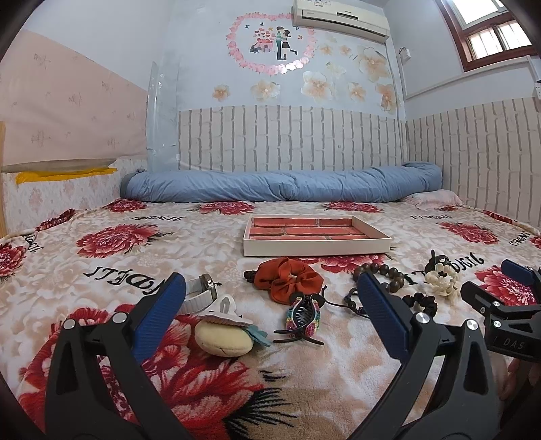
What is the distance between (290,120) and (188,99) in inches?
30.74

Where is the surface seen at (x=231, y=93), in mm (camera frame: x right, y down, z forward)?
(-279, -885, 1319)

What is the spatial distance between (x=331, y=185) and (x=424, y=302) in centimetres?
91.2

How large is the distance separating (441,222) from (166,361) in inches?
37.42

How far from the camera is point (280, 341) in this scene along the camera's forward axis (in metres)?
0.192

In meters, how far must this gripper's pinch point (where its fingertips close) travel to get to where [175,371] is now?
0.133

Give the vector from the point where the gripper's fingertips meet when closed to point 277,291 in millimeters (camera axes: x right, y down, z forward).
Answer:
(10, 70, 145)

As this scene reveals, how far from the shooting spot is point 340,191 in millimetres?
1048

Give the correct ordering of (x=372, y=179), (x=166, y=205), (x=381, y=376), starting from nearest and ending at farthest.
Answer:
(x=381, y=376)
(x=166, y=205)
(x=372, y=179)

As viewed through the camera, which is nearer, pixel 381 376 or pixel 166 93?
pixel 381 376

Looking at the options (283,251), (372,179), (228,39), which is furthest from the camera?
(228,39)

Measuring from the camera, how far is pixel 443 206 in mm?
912

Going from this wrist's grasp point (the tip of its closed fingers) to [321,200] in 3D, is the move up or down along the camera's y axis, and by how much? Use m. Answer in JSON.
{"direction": "up", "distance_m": 0.114}

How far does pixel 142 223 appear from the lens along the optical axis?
616 millimetres

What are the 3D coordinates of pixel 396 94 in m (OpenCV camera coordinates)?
(1.086, -1.042, 1.330)

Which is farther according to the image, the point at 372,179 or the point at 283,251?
the point at 372,179

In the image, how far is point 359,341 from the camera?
18.3cm

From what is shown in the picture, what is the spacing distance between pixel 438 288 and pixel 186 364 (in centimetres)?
34.2

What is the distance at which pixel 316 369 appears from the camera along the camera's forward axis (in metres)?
0.151

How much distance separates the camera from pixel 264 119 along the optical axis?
1.375 meters

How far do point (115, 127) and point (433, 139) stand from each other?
6.842 feet

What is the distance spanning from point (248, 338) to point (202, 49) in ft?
6.067

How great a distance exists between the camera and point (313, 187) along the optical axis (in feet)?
3.458

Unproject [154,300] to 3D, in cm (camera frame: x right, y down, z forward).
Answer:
(-5.0, 3.7, 7.6)

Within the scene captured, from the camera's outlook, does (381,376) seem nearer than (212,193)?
Yes

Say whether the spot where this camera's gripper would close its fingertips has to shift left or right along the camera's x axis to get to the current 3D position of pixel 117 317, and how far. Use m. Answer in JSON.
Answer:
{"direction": "left", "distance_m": 0.061}

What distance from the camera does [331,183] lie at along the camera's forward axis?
1.069 metres
